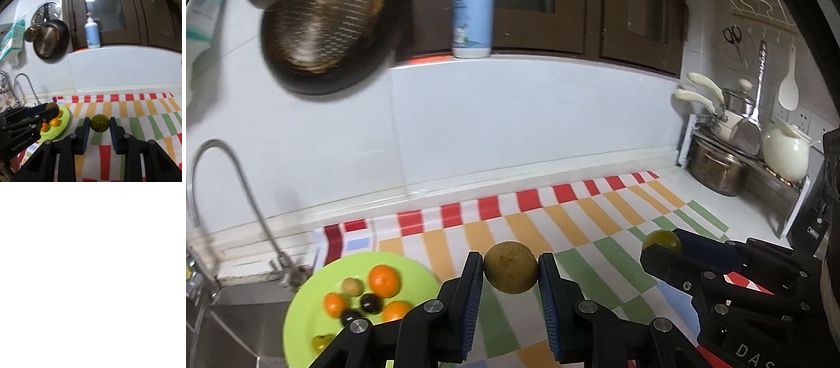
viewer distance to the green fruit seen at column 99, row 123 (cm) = 10.8
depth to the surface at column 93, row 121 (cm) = 11.3
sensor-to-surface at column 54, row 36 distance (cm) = 29.9
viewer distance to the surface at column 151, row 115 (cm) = 27.0
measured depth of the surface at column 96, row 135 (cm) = 25.4
